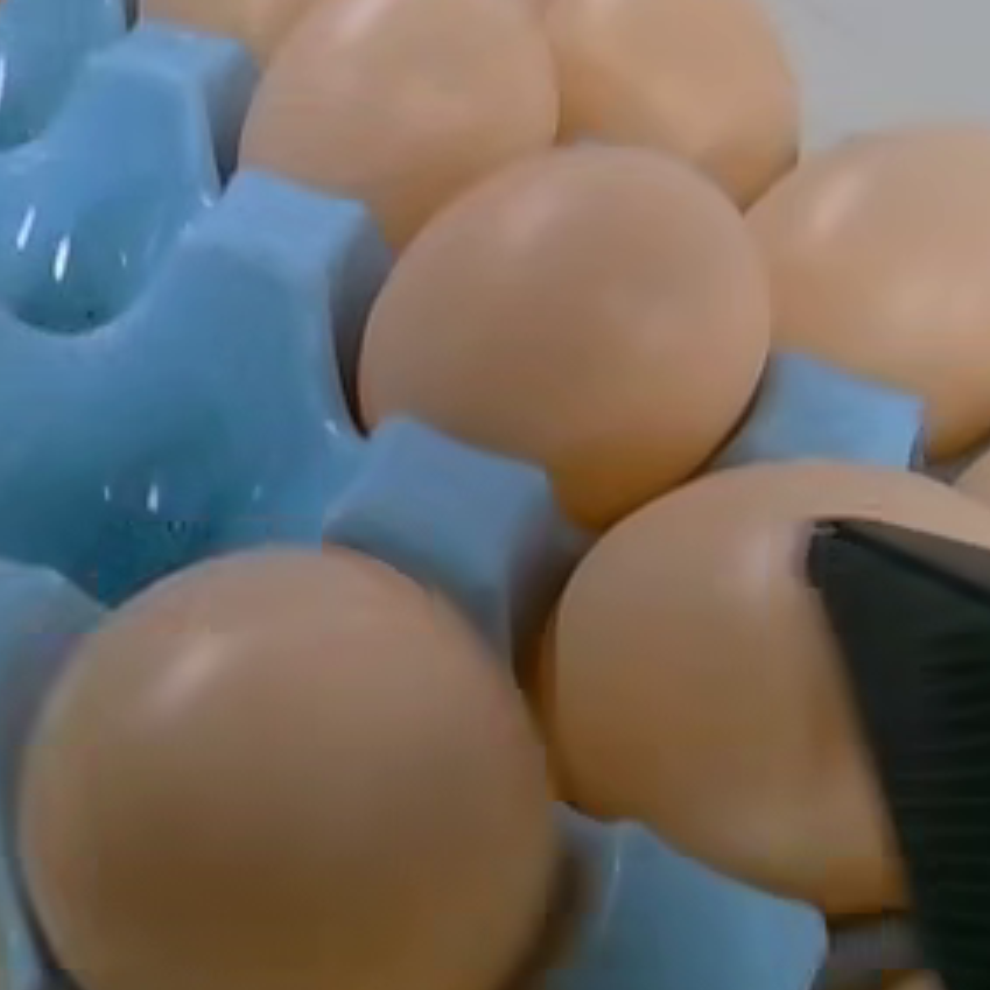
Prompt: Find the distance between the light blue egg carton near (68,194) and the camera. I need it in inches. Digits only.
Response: 7.8

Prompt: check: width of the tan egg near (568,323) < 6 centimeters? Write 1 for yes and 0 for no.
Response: 1

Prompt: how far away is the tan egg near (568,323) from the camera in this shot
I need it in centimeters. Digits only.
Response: 14.6

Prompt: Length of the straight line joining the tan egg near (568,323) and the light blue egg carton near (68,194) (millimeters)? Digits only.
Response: 83

